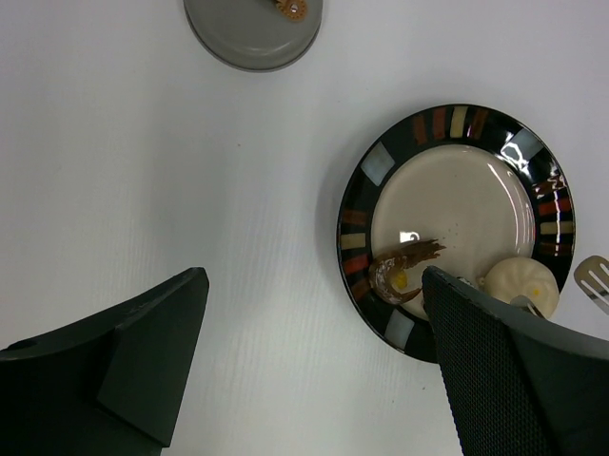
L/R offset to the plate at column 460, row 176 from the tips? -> 13.1cm right.
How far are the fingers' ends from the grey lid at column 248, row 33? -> 21.9cm.
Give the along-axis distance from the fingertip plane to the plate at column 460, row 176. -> 16.7cm.
